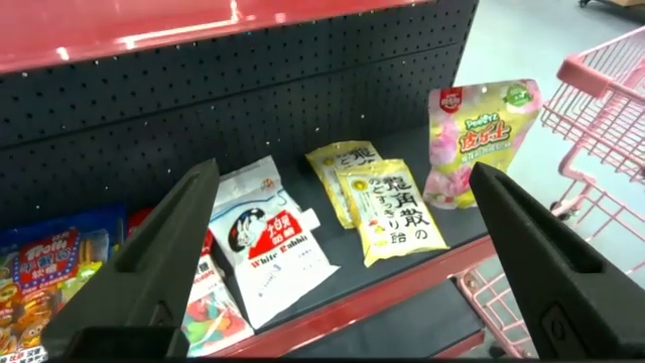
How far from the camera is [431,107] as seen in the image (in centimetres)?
46.9

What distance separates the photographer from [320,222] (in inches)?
21.11

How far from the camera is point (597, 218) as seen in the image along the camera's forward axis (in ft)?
4.22

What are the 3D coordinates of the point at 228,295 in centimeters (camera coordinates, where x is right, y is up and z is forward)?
(-12.1, -14.2, 43.1)

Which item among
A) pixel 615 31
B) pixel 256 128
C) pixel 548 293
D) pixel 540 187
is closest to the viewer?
pixel 548 293

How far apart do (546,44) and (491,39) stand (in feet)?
1.26

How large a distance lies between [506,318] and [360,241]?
61.0cm

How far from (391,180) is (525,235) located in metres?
0.48

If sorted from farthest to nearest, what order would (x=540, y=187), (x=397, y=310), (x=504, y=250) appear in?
(x=540, y=187) > (x=397, y=310) > (x=504, y=250)

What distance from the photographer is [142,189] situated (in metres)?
0.55

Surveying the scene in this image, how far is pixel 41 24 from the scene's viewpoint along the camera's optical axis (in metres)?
0.12

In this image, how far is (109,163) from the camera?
499 millimetres

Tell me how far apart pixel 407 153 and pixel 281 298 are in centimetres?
37.4

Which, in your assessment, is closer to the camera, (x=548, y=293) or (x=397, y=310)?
(x=548, y=293)

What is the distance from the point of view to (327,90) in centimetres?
56.8

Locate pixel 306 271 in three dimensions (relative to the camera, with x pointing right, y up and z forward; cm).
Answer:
(-1.9, -11.7, 45.9)

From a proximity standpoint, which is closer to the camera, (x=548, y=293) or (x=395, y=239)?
(x=548, y=293)

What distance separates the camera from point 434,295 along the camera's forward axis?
852 mm

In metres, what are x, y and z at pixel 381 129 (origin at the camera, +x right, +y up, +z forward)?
(0.124, 0.117, 0.677)

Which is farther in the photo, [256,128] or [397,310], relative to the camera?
[397,310]

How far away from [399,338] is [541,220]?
2.573ft

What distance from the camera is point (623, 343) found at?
0.214ft

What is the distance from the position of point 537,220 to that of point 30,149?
22.49 inches
